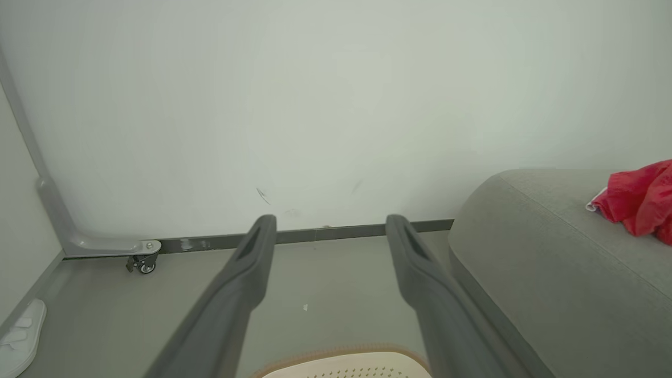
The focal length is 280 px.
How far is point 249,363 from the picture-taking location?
1.758ft

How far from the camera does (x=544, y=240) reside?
1.606 ft

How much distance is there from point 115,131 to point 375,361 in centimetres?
67.1

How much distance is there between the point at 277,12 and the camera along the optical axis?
21.00 inches

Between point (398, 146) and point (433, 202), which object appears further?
point (433, 202)

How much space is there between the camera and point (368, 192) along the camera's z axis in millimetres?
825

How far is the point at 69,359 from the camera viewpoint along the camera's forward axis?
504 mm

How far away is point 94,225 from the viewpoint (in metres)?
0.673

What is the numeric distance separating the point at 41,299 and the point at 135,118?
0.467m

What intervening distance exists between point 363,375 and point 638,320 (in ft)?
1.290

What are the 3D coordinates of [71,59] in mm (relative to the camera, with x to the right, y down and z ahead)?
(-497, -243, 494)

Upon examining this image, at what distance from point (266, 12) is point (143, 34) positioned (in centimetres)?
23.3

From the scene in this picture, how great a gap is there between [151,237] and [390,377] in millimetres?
664

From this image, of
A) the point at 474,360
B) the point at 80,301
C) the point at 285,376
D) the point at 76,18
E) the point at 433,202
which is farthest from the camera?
the point at 433,202

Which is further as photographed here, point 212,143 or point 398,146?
point 398,146

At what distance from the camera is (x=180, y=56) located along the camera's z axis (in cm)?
53.7

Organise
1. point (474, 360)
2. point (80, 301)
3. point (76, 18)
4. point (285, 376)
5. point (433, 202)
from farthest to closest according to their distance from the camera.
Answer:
1. point (433, 202)
2. point (80, 301)
3. point (76, 18)
4. point (285, 376)
5. point (474, 360)

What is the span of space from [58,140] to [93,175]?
96mm

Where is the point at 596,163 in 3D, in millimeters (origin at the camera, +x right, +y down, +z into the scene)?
(954, -91, 980)

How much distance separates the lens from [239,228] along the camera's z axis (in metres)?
0.785

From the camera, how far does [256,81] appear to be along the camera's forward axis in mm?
593

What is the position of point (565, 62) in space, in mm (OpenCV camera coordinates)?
(630, -347, 728)

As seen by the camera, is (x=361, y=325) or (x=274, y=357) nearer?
(x=274, y=357)
